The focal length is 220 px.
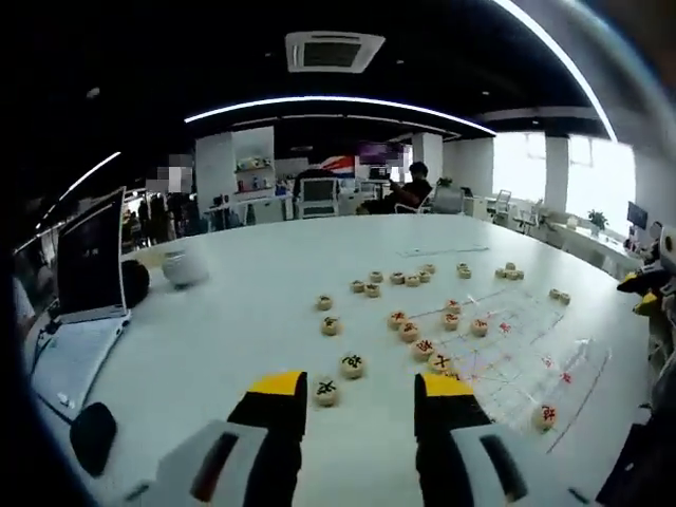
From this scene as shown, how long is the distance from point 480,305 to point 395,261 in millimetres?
222

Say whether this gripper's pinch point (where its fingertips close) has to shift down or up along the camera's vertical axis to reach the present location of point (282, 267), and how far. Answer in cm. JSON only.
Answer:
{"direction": "up", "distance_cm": 6.3}

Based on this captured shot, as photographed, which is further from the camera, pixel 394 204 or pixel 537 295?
pixel 394 204

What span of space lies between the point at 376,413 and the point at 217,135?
214.28 inches

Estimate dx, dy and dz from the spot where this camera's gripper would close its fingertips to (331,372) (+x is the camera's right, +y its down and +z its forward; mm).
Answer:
(-21, 49, 85)

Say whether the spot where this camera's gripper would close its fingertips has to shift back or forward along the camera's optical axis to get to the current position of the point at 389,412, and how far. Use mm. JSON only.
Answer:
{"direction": "forward", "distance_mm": 40}

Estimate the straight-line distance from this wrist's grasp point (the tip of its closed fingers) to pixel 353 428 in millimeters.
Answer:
80

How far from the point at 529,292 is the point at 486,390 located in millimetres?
288

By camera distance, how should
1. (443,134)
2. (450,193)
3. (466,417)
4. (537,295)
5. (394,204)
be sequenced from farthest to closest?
(443,134)
(450,193)
(394,204)
(537,295)
(466,417)

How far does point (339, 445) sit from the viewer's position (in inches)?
5.32

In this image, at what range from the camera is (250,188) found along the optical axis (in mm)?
3320

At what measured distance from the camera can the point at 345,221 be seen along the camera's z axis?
3.051 feet

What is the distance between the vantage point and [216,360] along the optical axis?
209 millimetres

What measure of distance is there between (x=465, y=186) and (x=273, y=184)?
495.6 cm

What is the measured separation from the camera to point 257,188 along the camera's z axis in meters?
3.350

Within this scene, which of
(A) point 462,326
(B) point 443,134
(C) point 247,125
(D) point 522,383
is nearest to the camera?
(D) point 522,383

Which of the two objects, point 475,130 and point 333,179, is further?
point 475,130

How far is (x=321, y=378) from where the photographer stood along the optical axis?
0.200 metres

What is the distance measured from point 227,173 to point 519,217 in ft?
20.022

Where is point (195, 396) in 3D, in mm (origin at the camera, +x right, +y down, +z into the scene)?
(-161, 125, 157)

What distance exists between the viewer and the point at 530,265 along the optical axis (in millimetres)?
467

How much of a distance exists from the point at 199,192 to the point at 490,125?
685.9 centimetres

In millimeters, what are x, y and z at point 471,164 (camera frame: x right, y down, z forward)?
(3187, -2969, 4913)

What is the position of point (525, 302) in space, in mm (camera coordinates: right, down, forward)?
(305, 52, 309)

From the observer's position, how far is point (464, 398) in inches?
3.12

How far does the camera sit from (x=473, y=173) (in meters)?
4.945

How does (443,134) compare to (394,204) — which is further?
(443,134)
